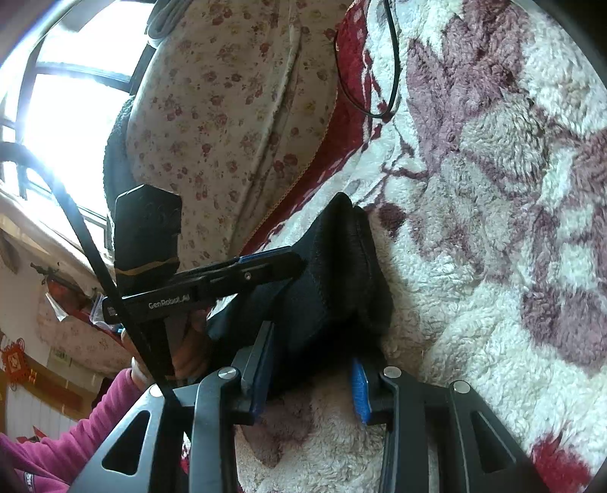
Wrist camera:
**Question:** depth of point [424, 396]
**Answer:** Around 6.1 cm.

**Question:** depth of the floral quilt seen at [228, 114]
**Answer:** Around 38.2 cm.

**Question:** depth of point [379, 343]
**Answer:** Around 10.2 cm.

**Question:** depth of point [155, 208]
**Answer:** Around 15.8 cm.

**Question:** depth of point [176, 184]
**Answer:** Around 50.9 cm.

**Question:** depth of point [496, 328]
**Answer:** Around 6.0 cm.

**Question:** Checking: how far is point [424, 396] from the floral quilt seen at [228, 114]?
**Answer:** Around 51.8 cm.

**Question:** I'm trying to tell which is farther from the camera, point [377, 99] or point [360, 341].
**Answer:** Point [377, 99].

